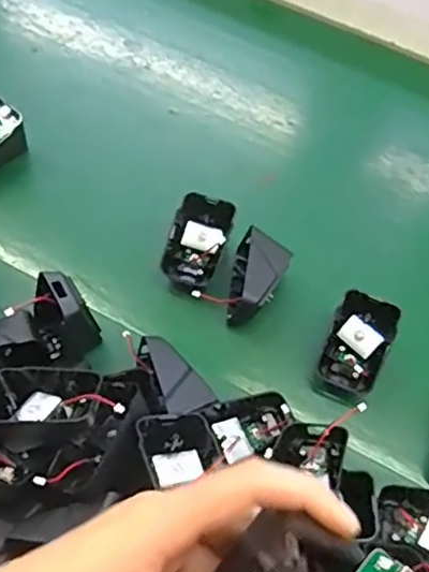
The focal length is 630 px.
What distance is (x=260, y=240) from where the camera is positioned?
0.468 m

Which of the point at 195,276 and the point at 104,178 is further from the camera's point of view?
the point at 104,178

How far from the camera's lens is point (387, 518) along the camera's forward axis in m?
0.389

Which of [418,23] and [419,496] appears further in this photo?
[418,23]

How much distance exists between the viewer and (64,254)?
585mm

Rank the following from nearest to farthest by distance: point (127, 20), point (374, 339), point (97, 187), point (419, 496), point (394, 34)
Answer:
1. point (419, 496)
2. point (374, 339)
3. point (97, 187)
4. point (394, 34)
5. point (127, 20)

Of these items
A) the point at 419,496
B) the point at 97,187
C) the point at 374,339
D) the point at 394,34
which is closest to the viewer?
the point at 419,496

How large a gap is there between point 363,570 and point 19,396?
0.243 metres

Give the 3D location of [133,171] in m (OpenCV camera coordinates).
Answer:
(-0.075, -0.106, 0.590)

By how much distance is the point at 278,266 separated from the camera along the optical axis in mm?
465

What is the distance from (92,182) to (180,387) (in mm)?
272

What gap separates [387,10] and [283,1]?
11.5cm

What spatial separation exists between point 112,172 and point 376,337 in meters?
0.296

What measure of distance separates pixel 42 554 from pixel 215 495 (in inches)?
2.88

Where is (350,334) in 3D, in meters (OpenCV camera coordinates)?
(0.099, 0.035, 0.451)

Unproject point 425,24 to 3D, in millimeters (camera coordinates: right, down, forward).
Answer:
(228, -282, 683)

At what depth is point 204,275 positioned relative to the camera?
18.96 inches

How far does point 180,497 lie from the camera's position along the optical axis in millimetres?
235

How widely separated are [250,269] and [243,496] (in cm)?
23.9

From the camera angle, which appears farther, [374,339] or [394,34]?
[394,34]

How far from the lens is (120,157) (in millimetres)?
597

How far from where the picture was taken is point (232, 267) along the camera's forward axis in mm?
502

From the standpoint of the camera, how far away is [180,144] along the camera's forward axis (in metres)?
0.582
